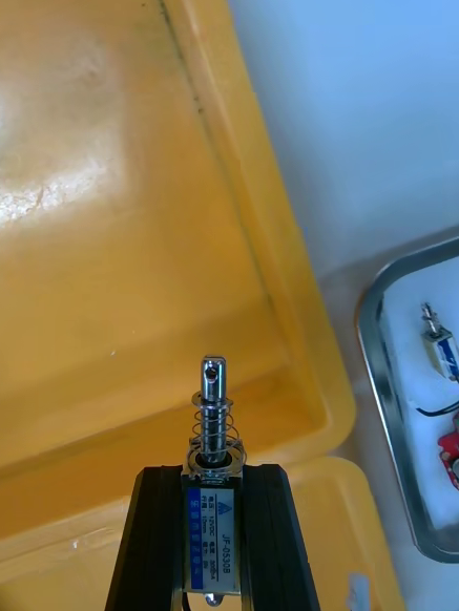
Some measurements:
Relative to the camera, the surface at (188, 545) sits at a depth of 9.5 centimetres.
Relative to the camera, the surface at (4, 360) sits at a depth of 27.0 centimetres.
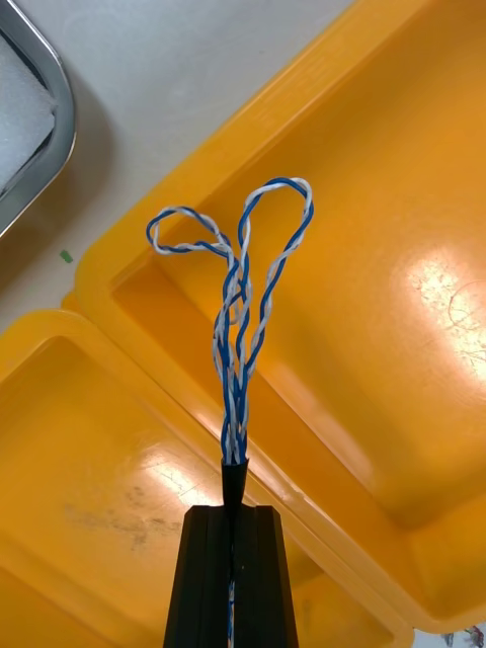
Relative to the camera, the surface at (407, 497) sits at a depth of 30.8 centimetres.
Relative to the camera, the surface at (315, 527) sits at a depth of 23.2 centimetres.
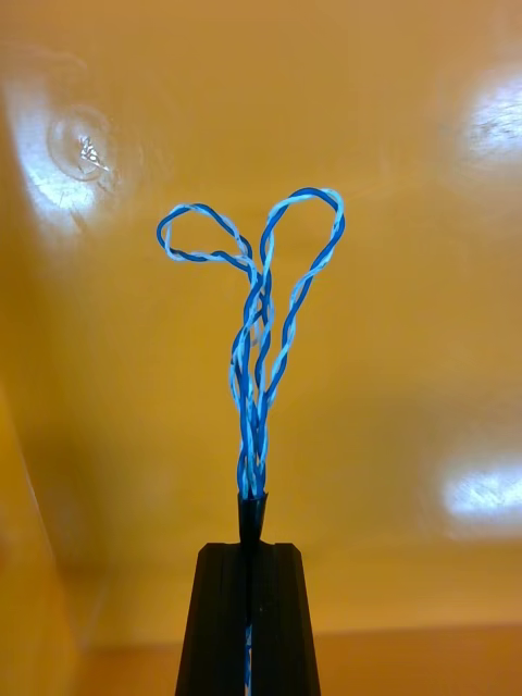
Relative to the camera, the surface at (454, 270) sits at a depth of 13.8 centimetres.
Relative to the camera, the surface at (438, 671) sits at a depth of 17.8 centimetres.
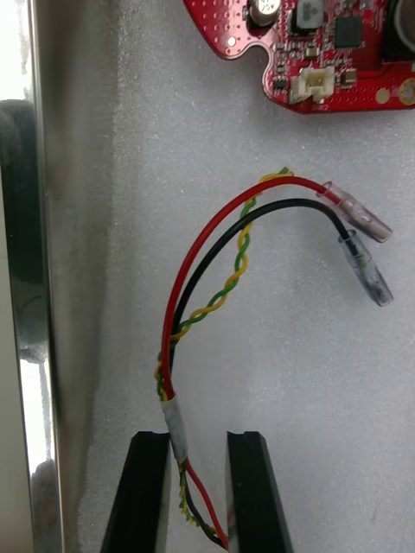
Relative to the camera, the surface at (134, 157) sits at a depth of 10.1 centimetres.
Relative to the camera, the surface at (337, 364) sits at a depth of 11.0 centimetres.
